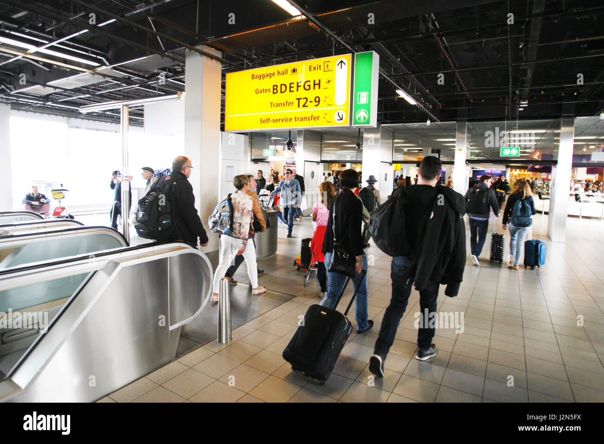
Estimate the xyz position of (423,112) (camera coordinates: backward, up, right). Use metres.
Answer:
(-14.83, 4.62, 5.11)

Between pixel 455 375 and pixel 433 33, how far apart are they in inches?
229

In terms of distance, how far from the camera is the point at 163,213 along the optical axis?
150 inches

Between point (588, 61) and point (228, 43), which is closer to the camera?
point (228, 43)

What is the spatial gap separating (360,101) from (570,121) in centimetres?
1042

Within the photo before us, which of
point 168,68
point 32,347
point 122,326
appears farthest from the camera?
point 168,68

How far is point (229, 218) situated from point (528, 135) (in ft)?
59.6

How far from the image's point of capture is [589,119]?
12484 millimetres

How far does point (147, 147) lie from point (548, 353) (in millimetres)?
9007

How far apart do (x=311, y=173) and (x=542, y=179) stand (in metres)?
23.7

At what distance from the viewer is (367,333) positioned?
12.9 ft

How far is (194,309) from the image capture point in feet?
11.8

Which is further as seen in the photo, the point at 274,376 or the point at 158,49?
the point at 158,49

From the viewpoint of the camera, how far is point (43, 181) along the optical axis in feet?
61.0

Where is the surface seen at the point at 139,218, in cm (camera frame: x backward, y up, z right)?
(-381, 3, -177)

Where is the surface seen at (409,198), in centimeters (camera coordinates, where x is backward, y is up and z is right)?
(-298, 20, 91)

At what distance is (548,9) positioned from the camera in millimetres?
6590

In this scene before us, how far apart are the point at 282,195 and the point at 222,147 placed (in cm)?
241

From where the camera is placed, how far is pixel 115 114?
19844 millimetres

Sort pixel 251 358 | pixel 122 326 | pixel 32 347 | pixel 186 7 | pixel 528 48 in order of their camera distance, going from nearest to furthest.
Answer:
pixel 32 347 < pixel 122 326 < pixel 251 358 < pixel 186 7 < pixel 528 48

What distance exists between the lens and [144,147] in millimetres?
9086

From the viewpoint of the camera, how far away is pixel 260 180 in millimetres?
12031

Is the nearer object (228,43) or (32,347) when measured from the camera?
(32,347)
